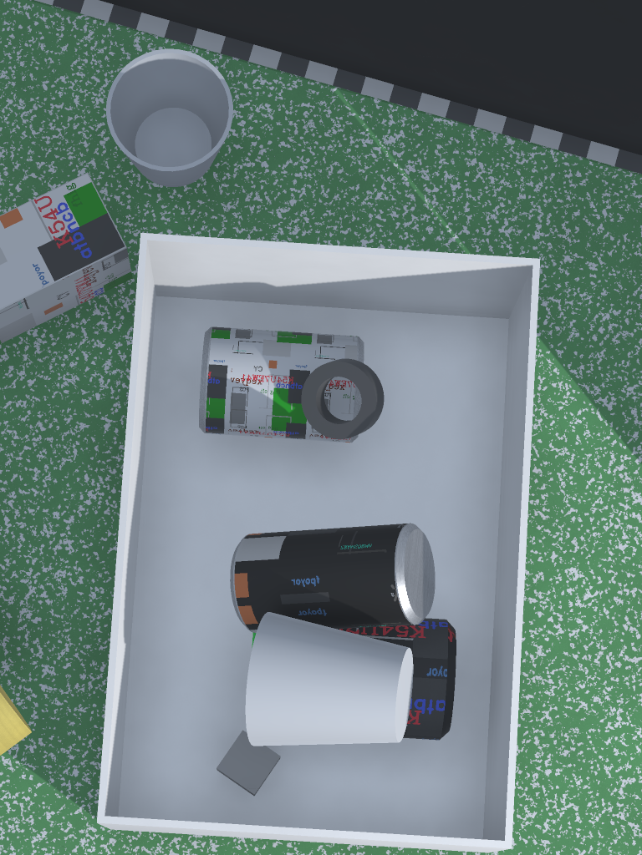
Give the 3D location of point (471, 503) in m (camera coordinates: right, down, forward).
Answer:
(0.105, 0.053, 1.906)

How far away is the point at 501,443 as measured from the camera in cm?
191.3

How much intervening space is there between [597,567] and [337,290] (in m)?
0.267

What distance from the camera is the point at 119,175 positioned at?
6.373ft

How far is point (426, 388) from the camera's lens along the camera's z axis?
1919 millimetres

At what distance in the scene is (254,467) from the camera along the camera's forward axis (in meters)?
1.906

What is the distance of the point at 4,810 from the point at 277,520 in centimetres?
27.5

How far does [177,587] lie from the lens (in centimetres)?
189.0

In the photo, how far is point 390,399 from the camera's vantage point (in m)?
1.917

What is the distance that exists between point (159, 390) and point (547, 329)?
279 millimetres

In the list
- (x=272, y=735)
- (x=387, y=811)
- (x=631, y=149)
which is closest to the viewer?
(x=272, y=735)

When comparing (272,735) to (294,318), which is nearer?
(272,735)

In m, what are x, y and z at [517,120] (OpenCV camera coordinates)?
(0.198, -0.309, 2.730)

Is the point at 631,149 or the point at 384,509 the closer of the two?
the point at 384,509

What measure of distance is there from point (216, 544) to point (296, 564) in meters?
0.146

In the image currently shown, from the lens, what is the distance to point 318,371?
1.819 m

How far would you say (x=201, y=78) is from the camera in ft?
6.190

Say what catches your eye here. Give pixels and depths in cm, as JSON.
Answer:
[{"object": "cube", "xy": [248, 764], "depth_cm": 184.0}]
